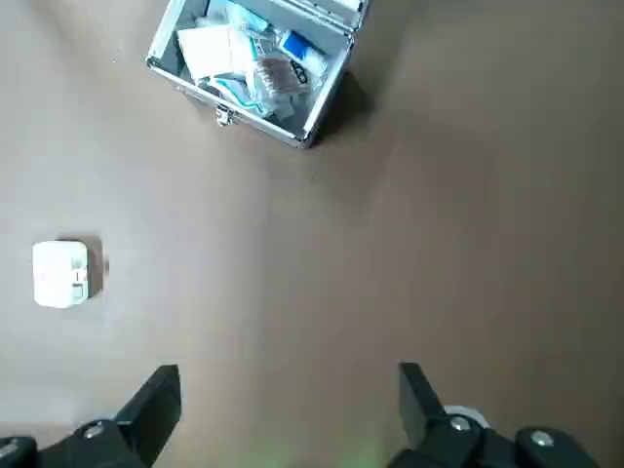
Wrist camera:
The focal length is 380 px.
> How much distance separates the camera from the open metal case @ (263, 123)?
Approximately 52.8 cm.
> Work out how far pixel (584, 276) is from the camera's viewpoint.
Approximately 65.8 cm.
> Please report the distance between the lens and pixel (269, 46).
Approximately 58.7 cm.
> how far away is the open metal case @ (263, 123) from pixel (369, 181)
Approximately 21.4 cm.
